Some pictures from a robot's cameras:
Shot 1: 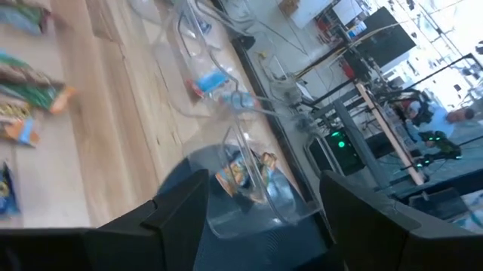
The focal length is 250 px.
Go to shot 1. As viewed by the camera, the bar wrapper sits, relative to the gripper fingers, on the left.
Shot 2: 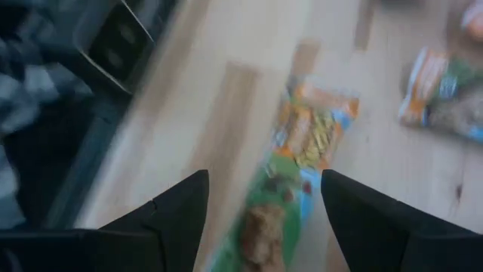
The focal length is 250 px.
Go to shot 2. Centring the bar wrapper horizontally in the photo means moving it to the left.
